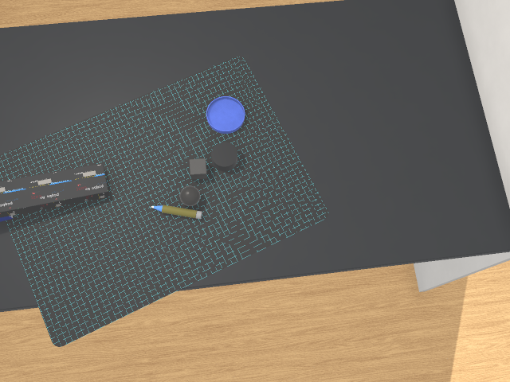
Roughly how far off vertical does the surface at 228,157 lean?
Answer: about 90 degrees
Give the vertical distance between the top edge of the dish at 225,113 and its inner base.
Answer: about 1 centimeter
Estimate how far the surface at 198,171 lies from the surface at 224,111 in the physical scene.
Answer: about 17 centimeters
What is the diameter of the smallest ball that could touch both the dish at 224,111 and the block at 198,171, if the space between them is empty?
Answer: about 8 centimeters
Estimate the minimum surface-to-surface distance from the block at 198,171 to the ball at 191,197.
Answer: about 2 centimeters
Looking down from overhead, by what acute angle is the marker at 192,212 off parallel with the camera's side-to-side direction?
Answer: about 9 degrees
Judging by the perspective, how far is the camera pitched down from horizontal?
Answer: about 73 degrees
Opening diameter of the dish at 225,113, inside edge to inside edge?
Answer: about 8 centimeters
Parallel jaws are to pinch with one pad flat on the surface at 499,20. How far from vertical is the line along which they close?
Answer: about 90 degrees
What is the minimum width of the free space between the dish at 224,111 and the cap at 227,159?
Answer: about 3 centimeters
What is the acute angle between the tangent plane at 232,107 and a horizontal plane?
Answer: about 0 degrees
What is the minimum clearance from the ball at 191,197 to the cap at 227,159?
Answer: about 7 centimeters
